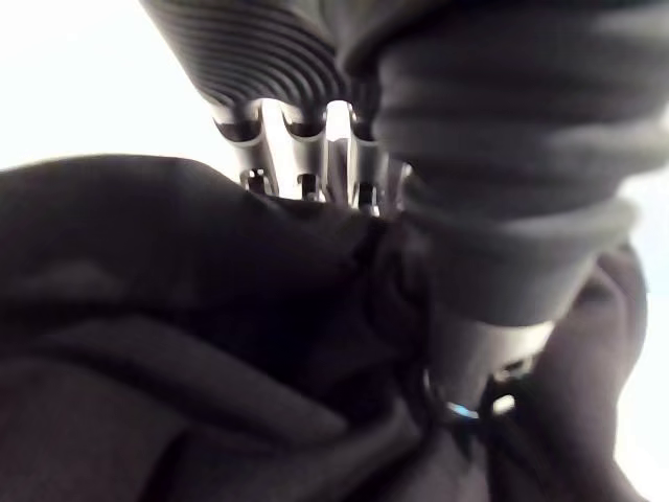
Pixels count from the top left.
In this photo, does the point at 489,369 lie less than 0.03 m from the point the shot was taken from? no
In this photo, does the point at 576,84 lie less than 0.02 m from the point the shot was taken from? no
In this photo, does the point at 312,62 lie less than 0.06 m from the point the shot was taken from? no
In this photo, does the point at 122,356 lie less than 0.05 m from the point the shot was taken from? no
